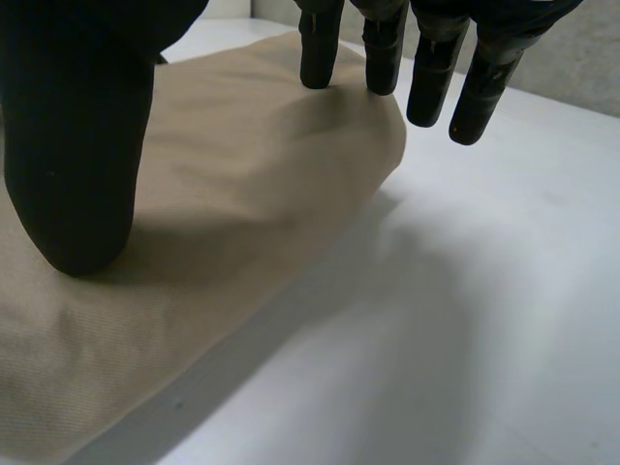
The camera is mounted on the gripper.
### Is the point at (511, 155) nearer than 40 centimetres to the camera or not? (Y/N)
Y

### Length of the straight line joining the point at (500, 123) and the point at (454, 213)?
234 millimetres

